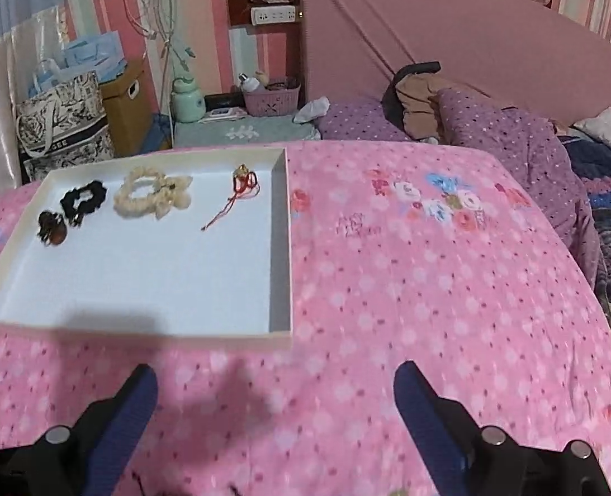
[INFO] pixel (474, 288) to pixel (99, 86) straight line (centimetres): 98.6
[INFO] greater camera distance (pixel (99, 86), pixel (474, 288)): pixel (99, 86)
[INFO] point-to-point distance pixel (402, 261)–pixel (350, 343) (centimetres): 9.9
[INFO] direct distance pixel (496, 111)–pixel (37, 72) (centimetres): 141.5
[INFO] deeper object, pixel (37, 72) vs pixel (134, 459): pixel (37, 72)
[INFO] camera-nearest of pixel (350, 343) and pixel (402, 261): pixel (350, 343)
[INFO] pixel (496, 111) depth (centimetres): 87.4
